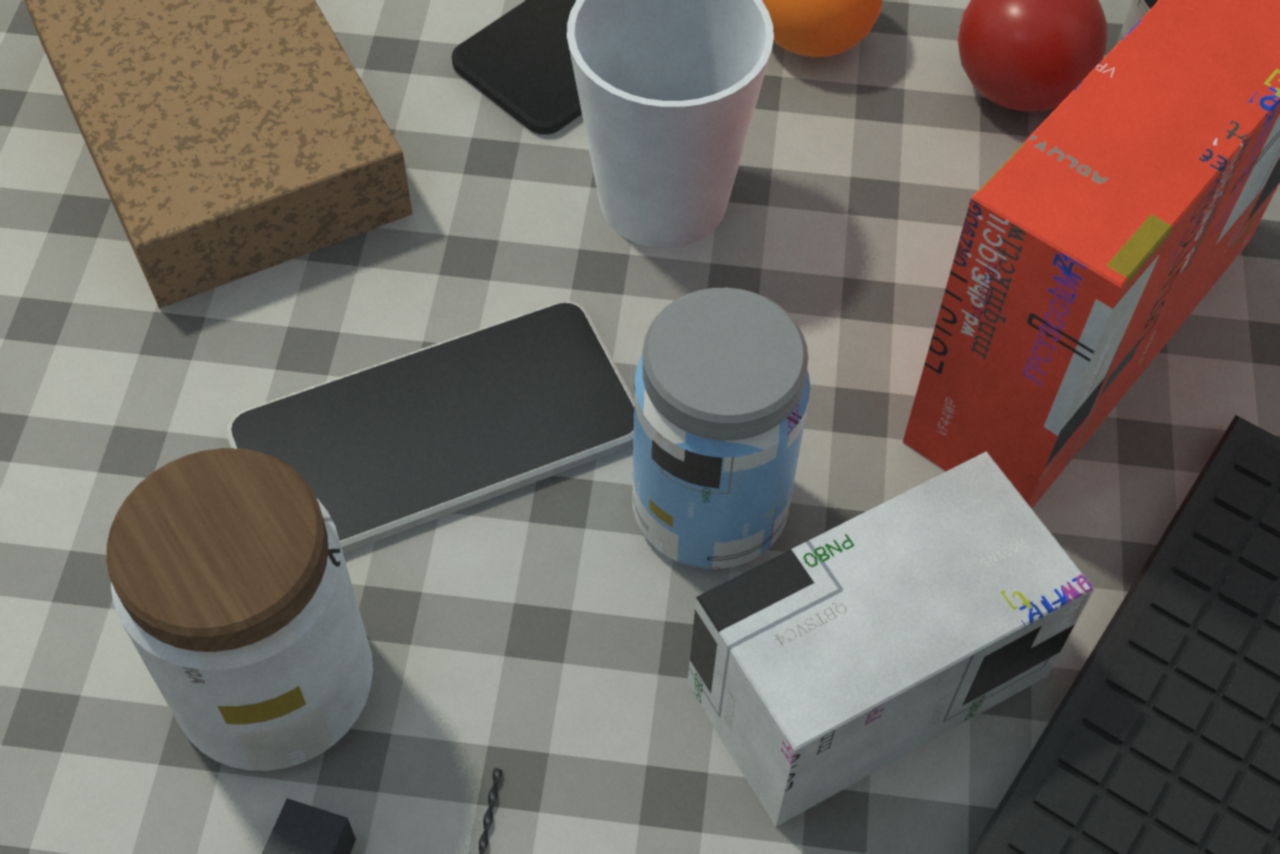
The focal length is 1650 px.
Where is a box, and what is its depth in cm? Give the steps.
Position in the image: (882, 635)
Opposite edges: (713, 724), (1052, 536)
Span in pixels = sqrt((1052 - 713)**2 + (724 - 536)**2) = 388 px
True span ~ 13.8 cm
Depth = focal length * true span / span in pixels = 1650 * 13.8 / 388 = 58.7 cm
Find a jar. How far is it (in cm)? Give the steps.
Position in the image: (718, 426)
Opposite edges: (634, 426), (803, 430)
Span in pixels = sqrt((803 - 634)**2 + (430 - 426)**2) = 169 px
True span ~ 6.0 cm
Depth = focal length * true span / span in pixels = 1650 * 6.0 / 169 = 58.6 cm
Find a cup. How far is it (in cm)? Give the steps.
Position in the image: (667, 144)
Opposite edges: (584, 124), (749, 124)
Span in pixels = 749 - 584 = 165 px
True span ~ 6.8 cm
Depth = focal length * true span / span in pixels = 1650 * 6.8 / 165 = 68.0 cm
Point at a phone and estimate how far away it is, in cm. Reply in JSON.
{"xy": [449, 423], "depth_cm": 67.3}
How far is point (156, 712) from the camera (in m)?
0.612
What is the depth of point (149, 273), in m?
0.692
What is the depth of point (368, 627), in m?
0.633
